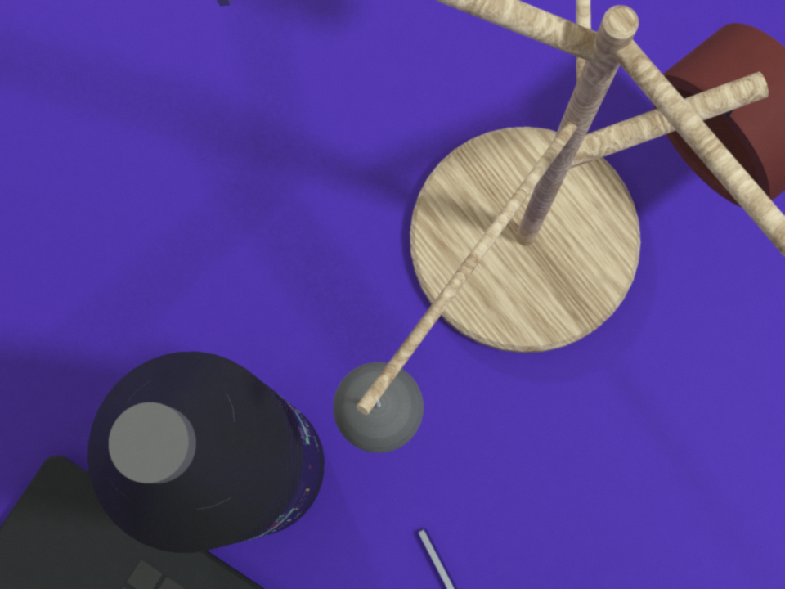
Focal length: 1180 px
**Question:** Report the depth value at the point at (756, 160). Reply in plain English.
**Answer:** The point at (756, 160) sits about 0.623 m away.

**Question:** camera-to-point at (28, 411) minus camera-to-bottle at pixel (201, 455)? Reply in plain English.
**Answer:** 0.290 m more distance.

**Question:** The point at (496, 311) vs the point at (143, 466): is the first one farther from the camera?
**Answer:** yes

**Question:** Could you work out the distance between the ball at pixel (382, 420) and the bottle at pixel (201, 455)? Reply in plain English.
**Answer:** About 0.079 m.

